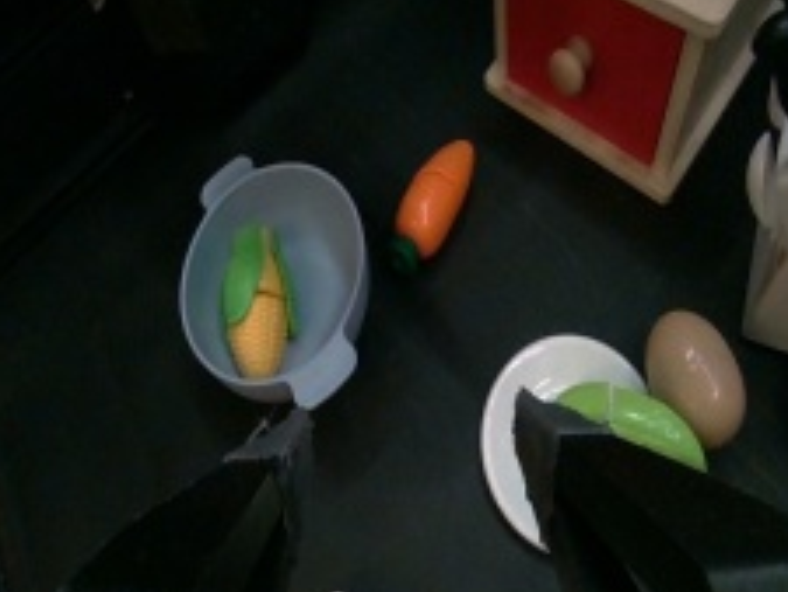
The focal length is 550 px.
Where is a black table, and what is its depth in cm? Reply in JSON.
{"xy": [148, 303], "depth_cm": 48.3}
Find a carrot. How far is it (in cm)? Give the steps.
Position in the image: (439, 194)
Endpoints: (405, 192), (456, 215)
Size in pixels = √((456 - 405)² + (215 - 192)²) = 56 px
Actual size ≈ 4.2 cm
Depth = focal length · actual size / size in pixels = 550 · 4.2 / 56 = 41.2 cm
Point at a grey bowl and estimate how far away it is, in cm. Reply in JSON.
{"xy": [327, 267], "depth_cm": 43.6}
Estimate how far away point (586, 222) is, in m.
0.425
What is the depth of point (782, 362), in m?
0.359
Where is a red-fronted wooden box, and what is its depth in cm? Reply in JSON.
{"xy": [614, 50], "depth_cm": 37.8}
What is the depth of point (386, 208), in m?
0.467
